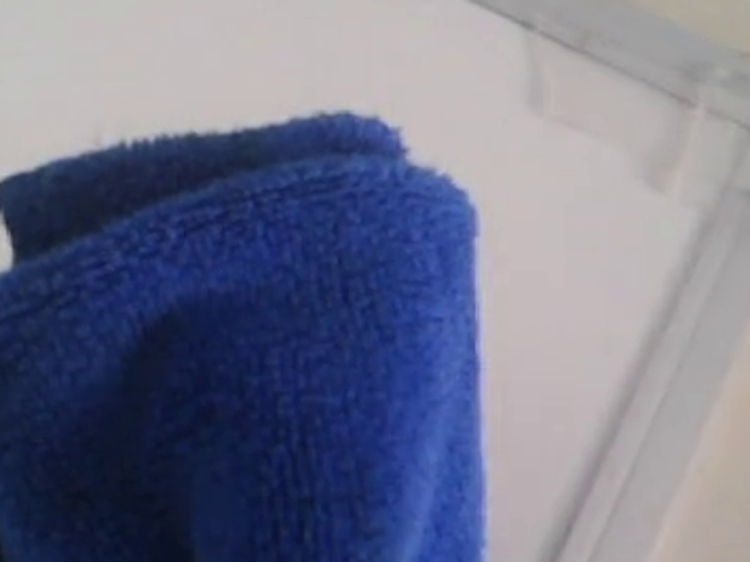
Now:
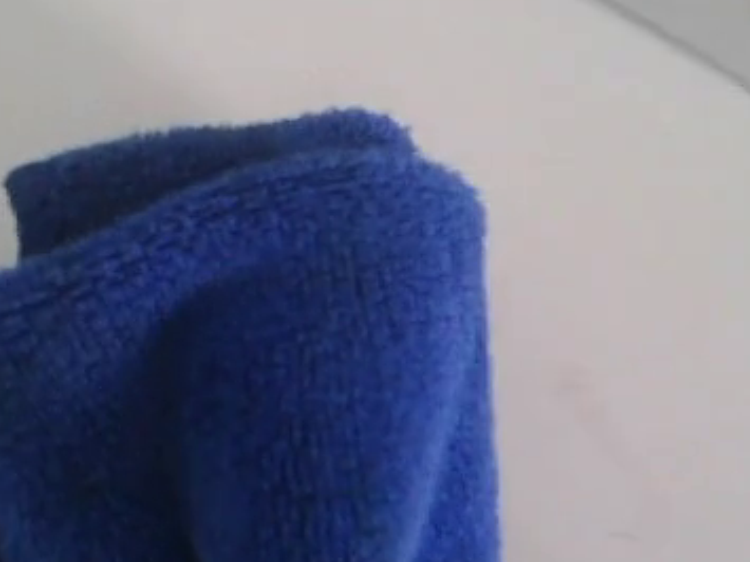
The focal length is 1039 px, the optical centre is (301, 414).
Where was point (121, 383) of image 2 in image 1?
moved
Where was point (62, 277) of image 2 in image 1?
moved
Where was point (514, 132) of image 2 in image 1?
out of view
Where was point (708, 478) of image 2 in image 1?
hidden
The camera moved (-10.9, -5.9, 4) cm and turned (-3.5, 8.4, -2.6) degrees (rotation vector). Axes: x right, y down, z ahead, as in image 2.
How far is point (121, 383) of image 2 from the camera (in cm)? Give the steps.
Match in image 1: it moved, so can't triangulate
Depth by eye ~ 10.5 cm
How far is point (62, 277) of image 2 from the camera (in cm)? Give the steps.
Match in image 1: it moved, so can't triangulate
Depth by eye ~ 10.4 cm
